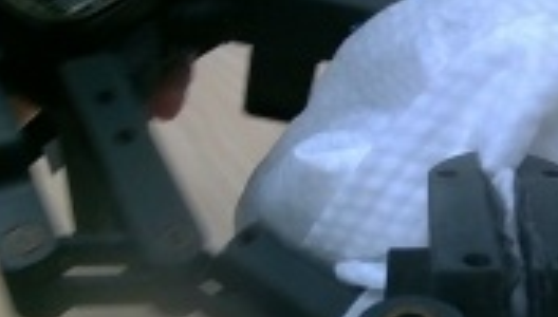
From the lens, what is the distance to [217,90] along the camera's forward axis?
1.669 ft

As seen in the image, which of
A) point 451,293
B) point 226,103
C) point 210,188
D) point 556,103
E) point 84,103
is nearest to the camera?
point 451,293

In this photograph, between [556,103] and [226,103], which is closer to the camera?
[556,103]

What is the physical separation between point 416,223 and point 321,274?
0.052ft

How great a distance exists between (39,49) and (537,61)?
93mm

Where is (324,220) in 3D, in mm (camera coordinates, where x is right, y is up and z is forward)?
(7, -9, 104)

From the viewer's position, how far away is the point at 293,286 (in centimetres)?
11.6

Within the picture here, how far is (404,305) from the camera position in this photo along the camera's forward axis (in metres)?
0.071

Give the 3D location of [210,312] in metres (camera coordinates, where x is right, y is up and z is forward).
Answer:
(-0.011, -0.026, 0.122)

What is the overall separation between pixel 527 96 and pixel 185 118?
16.06 inches

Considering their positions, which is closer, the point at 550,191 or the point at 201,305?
the point at 550,191

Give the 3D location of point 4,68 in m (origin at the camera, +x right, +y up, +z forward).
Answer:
(-0.052, 0.018, 0.149)

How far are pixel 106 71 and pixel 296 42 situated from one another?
2.05 inches

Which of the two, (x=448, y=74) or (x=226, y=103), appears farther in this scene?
(x=226, y=103)

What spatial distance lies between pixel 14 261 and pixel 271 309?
0.129ft

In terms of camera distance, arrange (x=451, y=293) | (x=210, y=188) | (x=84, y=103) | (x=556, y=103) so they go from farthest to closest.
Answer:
(x=210, y=188)
(x=84, y=103)
(x=556, y=103)
(x=451, y=293)

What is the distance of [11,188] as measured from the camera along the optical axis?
12.1cm

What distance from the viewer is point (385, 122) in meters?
0.114

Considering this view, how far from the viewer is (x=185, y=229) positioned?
0.392 ft

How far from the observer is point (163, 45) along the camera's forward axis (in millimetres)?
159

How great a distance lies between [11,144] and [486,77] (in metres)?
0.077

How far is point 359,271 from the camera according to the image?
10.0 centimetres

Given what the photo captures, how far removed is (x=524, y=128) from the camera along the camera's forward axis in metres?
0.102
